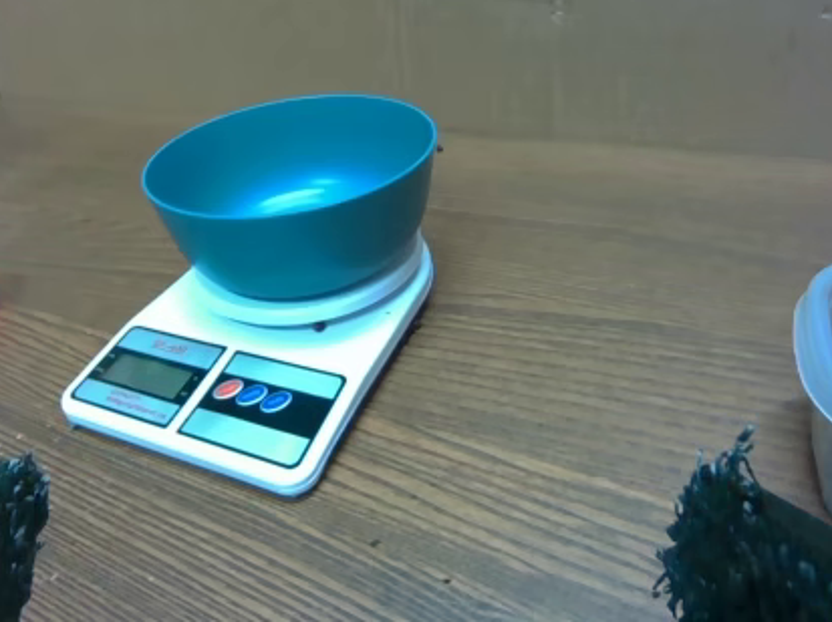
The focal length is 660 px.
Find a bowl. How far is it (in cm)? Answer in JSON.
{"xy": [289, 186], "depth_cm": 45.3}
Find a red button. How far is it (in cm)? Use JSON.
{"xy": [232, 387], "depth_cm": 33.1}
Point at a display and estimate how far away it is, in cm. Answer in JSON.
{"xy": [142, 373], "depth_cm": 35.0}
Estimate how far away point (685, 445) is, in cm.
29.4
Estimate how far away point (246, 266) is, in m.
0.331
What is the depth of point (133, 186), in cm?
62.5
